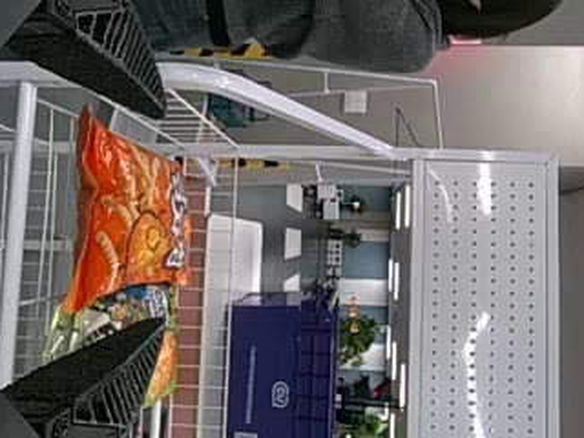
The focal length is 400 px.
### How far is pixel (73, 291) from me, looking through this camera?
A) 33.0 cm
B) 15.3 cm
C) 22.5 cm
A) 33.0 cm

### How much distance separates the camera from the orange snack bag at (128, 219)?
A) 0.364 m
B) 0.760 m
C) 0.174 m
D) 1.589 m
A) 0.364 m

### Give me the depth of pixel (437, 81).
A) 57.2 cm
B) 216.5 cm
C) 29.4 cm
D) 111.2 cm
B) 216.5 cm

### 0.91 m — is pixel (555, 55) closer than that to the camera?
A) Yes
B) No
B) No

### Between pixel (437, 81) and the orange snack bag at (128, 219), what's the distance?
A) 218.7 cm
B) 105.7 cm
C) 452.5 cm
A) 218.7 cm

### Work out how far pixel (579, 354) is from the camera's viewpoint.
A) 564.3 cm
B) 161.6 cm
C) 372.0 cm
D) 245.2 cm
D) 245.2 cm

